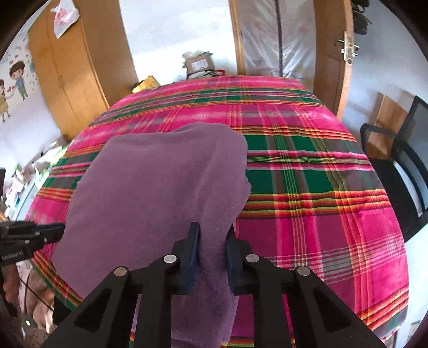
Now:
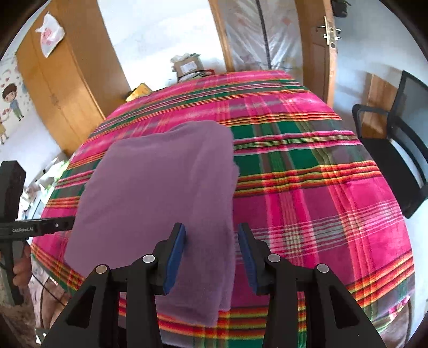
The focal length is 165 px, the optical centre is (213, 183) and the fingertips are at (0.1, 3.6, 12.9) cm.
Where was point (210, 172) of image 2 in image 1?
[220, 182]
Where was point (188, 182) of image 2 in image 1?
[194, 192]
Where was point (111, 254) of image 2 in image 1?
[105, 262]
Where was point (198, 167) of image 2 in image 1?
[206, 176]
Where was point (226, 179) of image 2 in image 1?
[238, 193]
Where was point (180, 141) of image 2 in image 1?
[187, 144]
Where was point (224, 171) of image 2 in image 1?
[236, 183]
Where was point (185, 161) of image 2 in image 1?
[191, 167]
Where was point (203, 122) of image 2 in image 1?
[214, 125]
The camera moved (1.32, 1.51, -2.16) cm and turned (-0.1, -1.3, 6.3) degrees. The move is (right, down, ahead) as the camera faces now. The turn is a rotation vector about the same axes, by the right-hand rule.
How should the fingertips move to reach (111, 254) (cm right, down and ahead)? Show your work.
Same point in image 1: (105, 262)
Lens distortion: too large to triangulate
Depth by eye ~ 12.6 cm
Right of the camera ~ -9.9 cm
Down from the camera ~ 6.9 cm
From the fingertips = (right, down, depth) - fingertips = (-9.9, 6.9, 12.6) - (0.1, 3.6, 12.9) = (-10.0, 3.3, -0.3) cm
Would the fingertips close on that exact spot? no
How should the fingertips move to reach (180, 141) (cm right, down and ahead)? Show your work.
Same point in image 1: (187, 144)
Lens distortion: small
Without the rotation = (187, 144) rotated by (0.1, 1.3, -6.3) degrees = (187, 147)
Parallax in x = 187 - 180 = 7 px, too small to triangulate
Depth by eye ~ 19.6 cm
Right of the camera ~ -4.1 cm
Down from the camera ~ -5.1 cm
From the fingertips = (right, down, depth) - fingertips = (-4.1, -5.1, 19.6) - (0.1, 3.6, 12.9) = (-4.2, -8.7, 6.7) cm
Would the fingertips close on that exact spot? no
